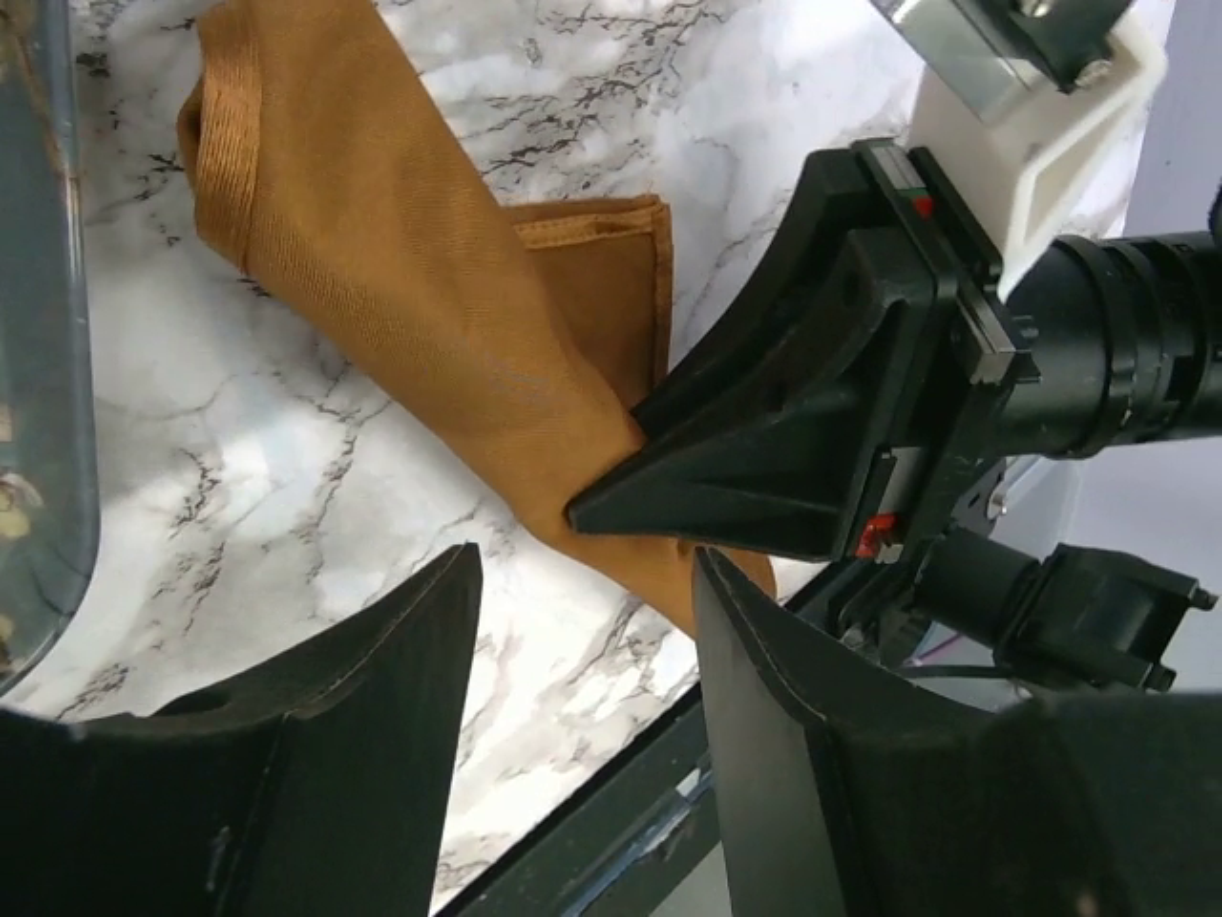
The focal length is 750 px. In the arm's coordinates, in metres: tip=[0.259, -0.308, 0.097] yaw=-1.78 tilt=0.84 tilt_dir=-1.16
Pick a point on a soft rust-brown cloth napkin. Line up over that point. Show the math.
Soft rust-brown cloth napkin: at (516, 323)
Going straight down, the gripper lands at: (392, 444)
Error right in the image ≈ 0.020 m
Error up in the image ≈ 0.036 m
Image right, in the arm's axes = (cos(yaw), sin(yaw)) = (cos(-1.78), sin(-1.78)) = (-0.208, -0.978)
Image up, in the arm's axes = (-sin(yaw), cos(yaw)) = (0.978, -0.208)
Move = error right × image right + error up × image up = 0.020 × (-0.208, -0.978) + 0.036 × (0.978, -0.208) = (0.031, -0.027) m
Goal = tip + move = (0.259, -0.308) + (0.031, -0.027) = (0.290, -0.335) m
Distance to move = √(0.031² + (-0.027)²) = 0.041 m
Lined up before moving (within 0.02 m)? 0.041 ≥ 0.02, so no
